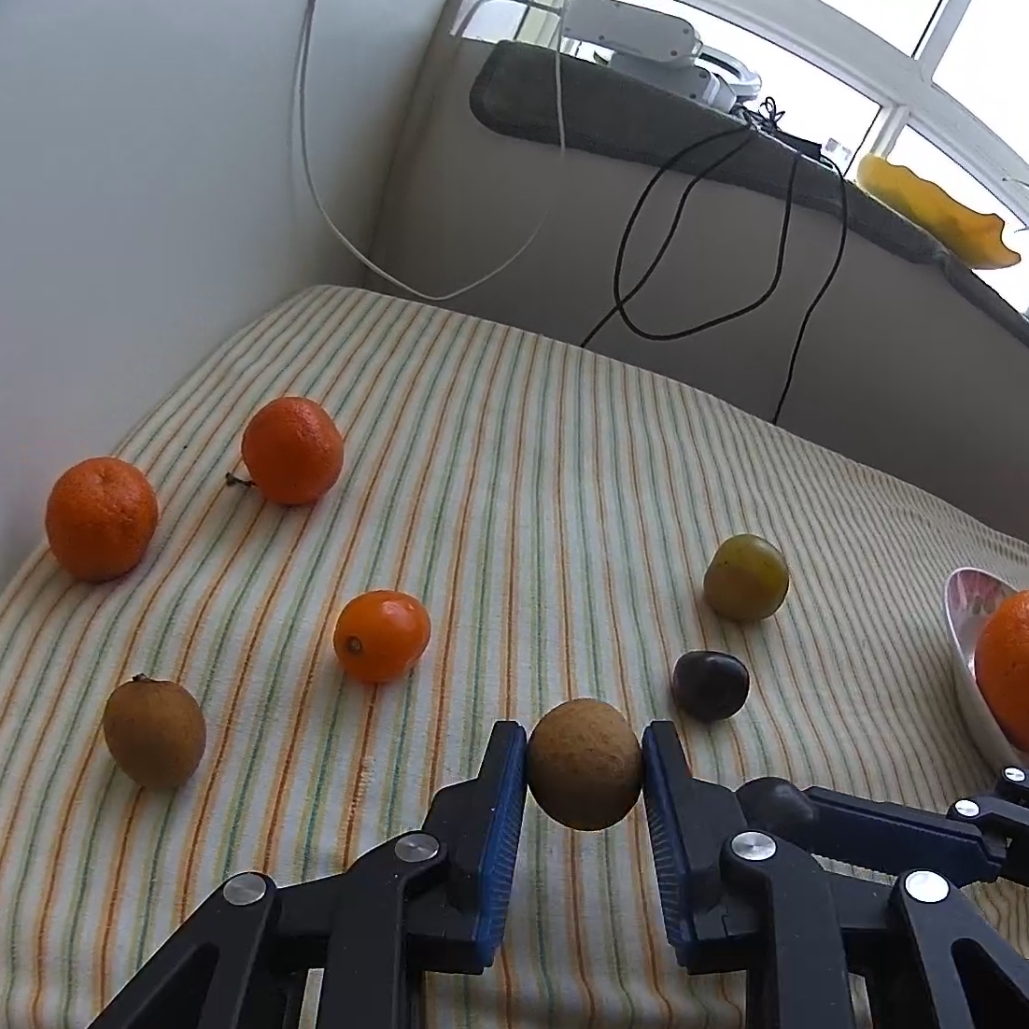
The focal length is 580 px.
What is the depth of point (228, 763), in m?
0.116
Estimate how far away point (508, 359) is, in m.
0.298
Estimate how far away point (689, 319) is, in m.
0.440
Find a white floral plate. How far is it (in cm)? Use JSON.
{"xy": [971, 591], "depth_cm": 27.1}
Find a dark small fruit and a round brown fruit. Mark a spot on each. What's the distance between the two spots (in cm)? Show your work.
Dark small fruit: pixel (712, 684), depth ~ 17.2 cm
Round brown fruit: pixel (583, 747), depth ~ 11.0 cm
Offset in the image plane ~ 4.0 cm
Depth offset = 17.2 - 11.0 = 6.2 cm
Distance = sqrt(offset in the image plane**2 + depth offset**2) = sqrt(4.0**2 + 6.2**2) = 7.4 cm
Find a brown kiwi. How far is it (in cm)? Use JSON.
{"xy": [152, 722], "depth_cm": 9.7}
